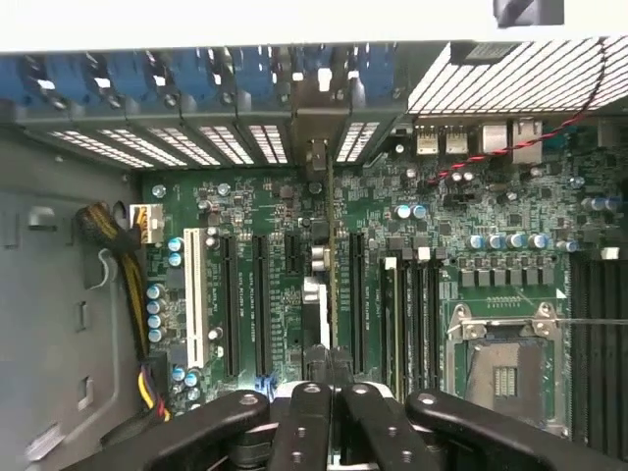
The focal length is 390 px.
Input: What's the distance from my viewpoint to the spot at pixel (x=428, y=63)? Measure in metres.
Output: Looks like 0.135 m.
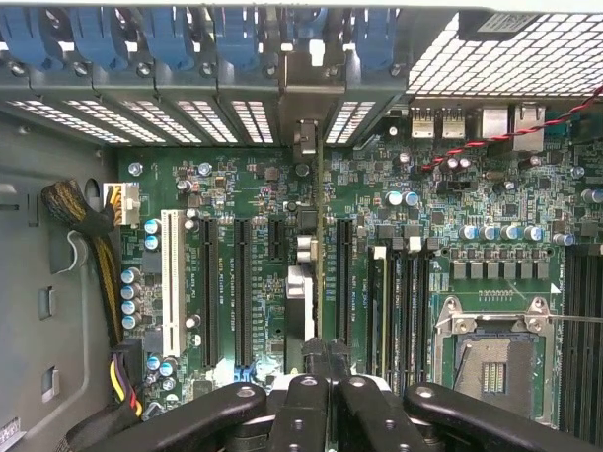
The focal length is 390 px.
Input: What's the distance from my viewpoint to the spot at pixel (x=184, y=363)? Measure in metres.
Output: Looks like 0.238 m.
